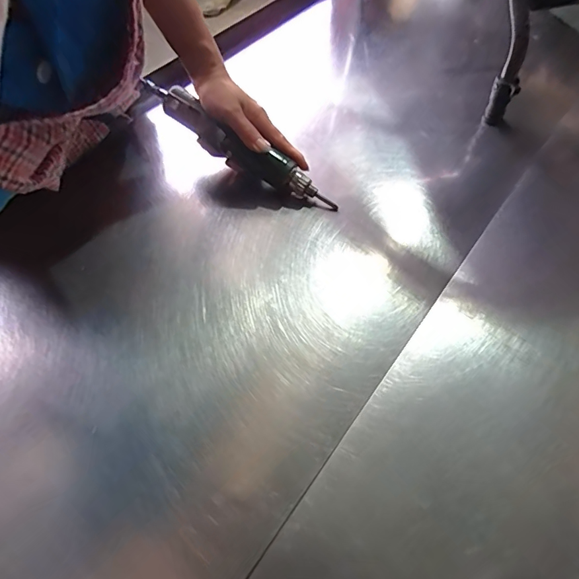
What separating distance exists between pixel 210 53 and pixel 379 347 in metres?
0.371

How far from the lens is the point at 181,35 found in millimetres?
481

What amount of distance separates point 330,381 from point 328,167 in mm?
299

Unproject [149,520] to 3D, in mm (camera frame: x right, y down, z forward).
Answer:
(-110, 182, 346)

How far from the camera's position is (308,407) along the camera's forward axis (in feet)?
1.298

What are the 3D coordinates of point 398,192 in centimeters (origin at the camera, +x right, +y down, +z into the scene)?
(13.8, -12.2, 55.4)

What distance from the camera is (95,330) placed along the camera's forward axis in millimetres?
447

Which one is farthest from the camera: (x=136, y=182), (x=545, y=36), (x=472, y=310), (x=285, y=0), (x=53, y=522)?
(x=285, y=0)

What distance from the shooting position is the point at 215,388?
0.407 meters

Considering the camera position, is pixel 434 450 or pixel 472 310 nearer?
pixel 434 450

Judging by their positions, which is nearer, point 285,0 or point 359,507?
point 359,507

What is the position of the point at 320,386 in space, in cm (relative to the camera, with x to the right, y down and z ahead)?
(2.9, 9.1, 40.8)

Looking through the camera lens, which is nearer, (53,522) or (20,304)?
(53,522)

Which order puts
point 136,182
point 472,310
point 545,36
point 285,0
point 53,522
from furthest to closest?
point 285,0 > point 545,36 > point 136,182 > point 472,310 > point 53,522

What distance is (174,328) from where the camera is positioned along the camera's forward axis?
44.0 centimetres

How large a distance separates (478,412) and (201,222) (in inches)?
14.19

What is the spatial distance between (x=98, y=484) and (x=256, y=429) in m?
0.136

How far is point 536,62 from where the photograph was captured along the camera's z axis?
841 mm

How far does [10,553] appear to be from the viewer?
0.333 metres

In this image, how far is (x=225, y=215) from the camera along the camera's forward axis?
53.2 centimetres

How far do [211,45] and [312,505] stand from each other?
480mm

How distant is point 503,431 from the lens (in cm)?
38.3

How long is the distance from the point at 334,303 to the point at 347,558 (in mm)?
232
